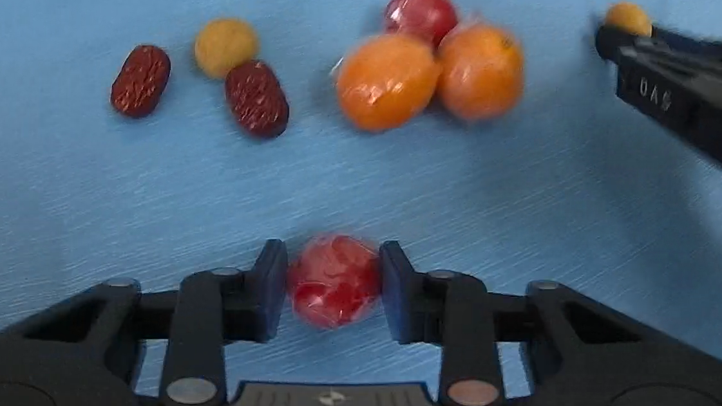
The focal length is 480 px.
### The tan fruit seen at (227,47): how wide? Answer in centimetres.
~2.7 cm.

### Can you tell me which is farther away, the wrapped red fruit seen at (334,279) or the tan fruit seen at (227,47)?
The tan fruit.

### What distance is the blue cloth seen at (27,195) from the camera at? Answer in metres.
~0.168 m.

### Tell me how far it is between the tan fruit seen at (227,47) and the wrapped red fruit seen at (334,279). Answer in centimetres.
~10.3 cm.

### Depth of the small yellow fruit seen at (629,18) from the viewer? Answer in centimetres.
~21.1 cm.

